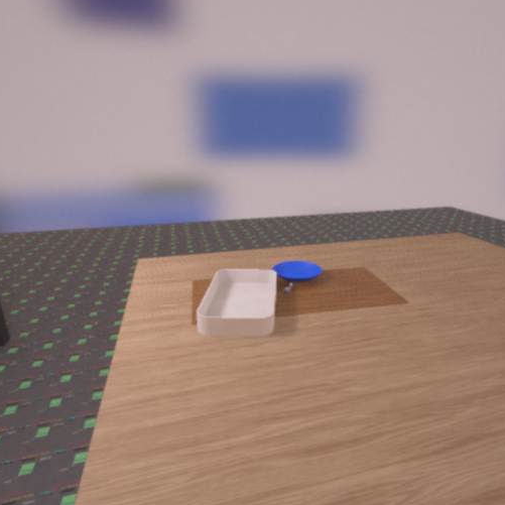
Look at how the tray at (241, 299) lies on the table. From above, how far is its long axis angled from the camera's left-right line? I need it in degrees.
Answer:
about 85°
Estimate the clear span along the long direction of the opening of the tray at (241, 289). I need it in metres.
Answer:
about 0.296 m
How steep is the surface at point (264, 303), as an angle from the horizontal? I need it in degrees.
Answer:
about 0°
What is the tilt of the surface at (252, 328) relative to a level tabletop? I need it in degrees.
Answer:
about 90°
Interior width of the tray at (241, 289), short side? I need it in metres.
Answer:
about 0.169 m
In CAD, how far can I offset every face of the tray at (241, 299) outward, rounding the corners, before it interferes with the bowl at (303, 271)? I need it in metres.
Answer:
about 0.016 m
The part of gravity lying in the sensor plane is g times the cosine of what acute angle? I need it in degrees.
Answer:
about 18°
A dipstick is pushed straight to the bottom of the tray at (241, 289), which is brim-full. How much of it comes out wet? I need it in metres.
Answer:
about 0.043 m
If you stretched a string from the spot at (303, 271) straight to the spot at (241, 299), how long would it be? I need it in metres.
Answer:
about 0.276 m
